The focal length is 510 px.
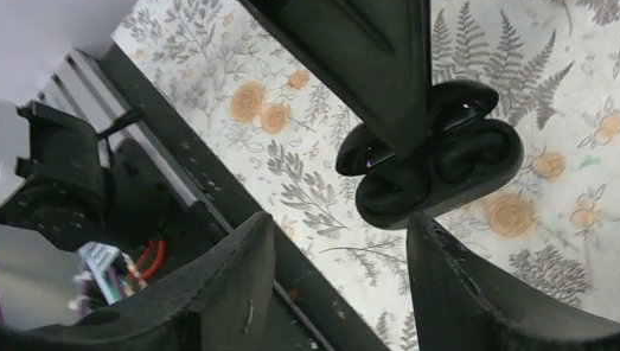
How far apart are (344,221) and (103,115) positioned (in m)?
0.343

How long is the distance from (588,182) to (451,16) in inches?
6.42

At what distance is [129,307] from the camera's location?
83mm

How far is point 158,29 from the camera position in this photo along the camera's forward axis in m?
0.582

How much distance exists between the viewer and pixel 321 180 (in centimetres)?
40.0

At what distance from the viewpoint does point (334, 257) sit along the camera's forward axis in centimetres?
37.3

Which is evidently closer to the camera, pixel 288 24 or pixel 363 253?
pixel 288 24

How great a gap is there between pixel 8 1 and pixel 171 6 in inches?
7.27

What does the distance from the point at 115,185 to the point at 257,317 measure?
1.113 feet

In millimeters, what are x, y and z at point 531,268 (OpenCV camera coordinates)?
(133, 56, 300)

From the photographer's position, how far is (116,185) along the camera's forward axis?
0.431 m

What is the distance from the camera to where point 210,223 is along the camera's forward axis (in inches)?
17.62

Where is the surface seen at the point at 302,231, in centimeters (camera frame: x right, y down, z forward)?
(-0.5, 4.3, 39.5)

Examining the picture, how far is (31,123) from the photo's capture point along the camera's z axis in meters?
0.366

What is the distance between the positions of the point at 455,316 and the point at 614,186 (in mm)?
254

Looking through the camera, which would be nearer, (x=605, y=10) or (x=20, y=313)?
(x=605, y=10)

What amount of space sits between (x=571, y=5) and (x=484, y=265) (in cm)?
30.5

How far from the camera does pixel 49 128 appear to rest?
1.232ft

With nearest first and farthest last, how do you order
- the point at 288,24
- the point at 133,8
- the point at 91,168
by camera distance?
the point at 288,24 < the point at 91,168 < the point at 133,8

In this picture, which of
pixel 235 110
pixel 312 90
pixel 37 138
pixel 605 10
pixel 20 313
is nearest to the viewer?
pixel 605 10

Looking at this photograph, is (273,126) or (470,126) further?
(273,126)

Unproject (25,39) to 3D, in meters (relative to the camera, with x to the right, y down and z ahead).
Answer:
(-0.340, -0.163, 0.628)

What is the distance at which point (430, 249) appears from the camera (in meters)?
0.110
